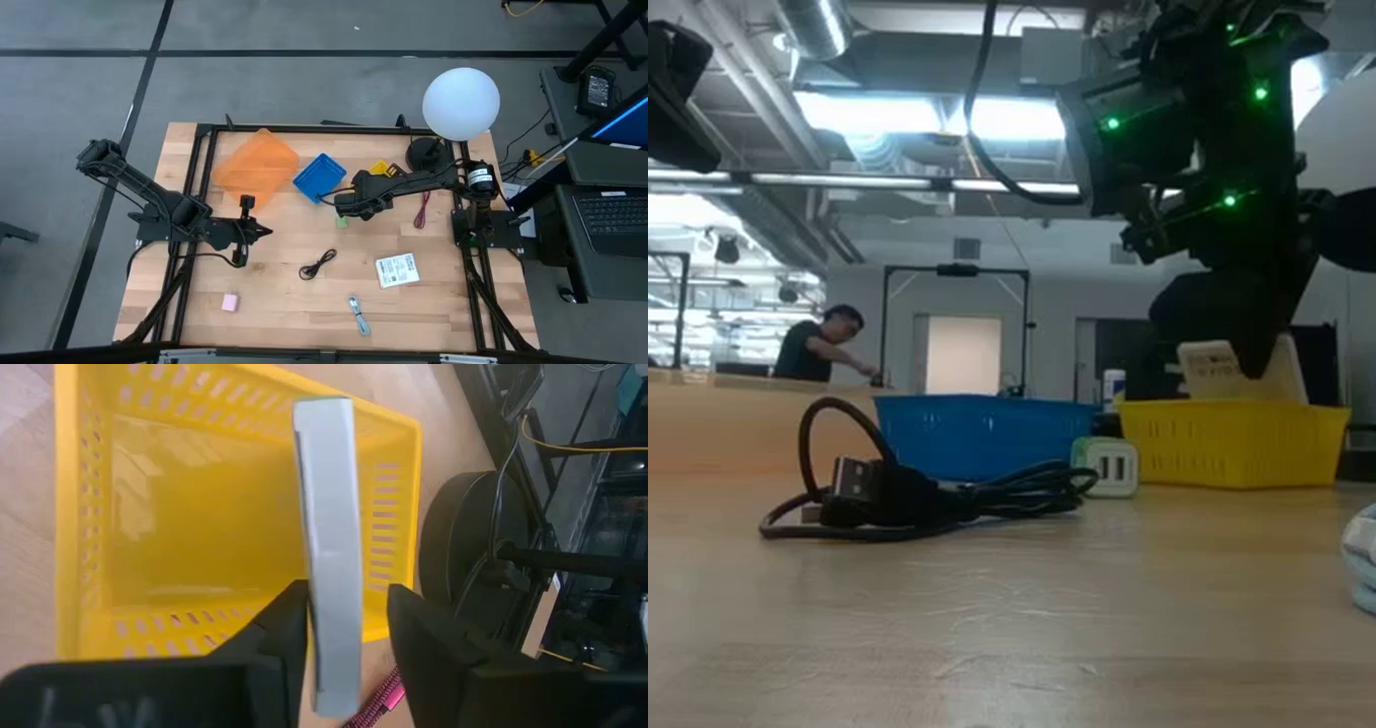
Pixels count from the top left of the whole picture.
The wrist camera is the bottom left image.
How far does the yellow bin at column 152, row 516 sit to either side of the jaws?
0.089 meters to the left
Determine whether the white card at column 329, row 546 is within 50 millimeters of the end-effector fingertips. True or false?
True
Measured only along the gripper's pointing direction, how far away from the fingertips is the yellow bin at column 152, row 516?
0.050 meters
